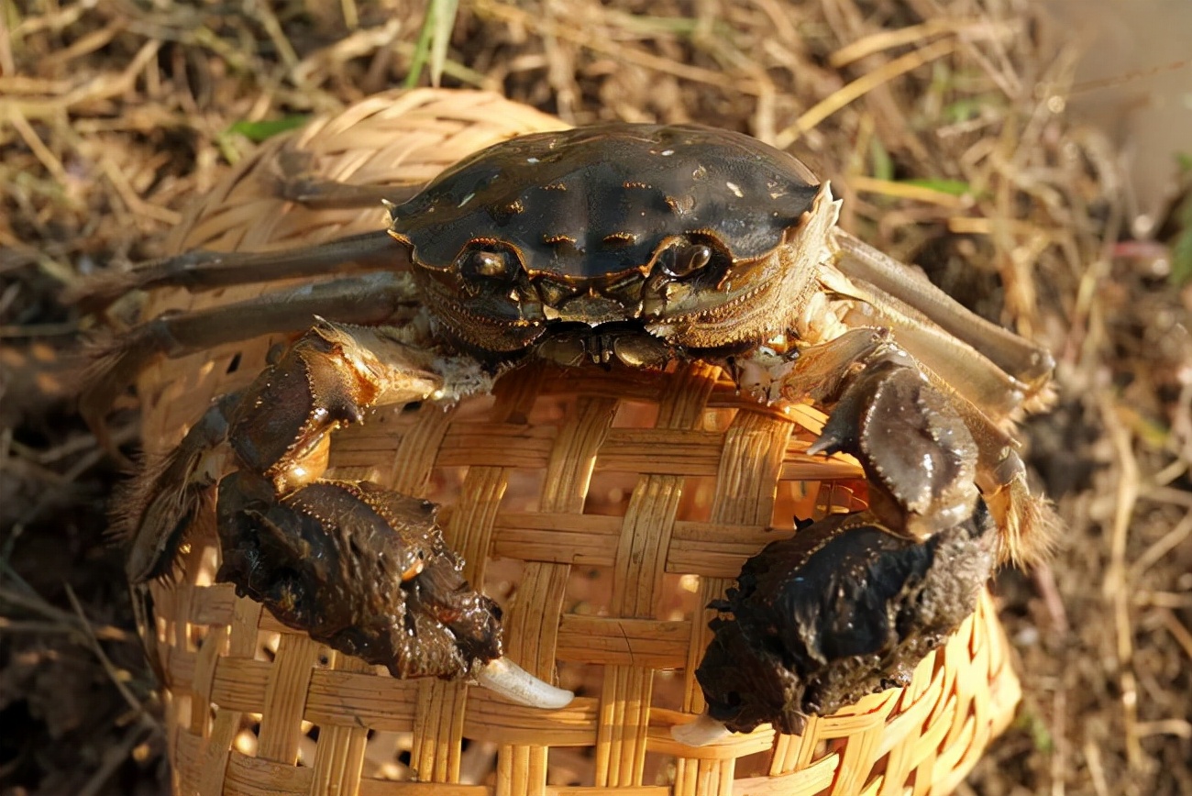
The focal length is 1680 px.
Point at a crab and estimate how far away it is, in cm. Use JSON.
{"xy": [597, 303], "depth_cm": 26.1}
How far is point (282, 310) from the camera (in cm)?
31.2
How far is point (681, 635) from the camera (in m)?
0.26
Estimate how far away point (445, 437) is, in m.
0.28
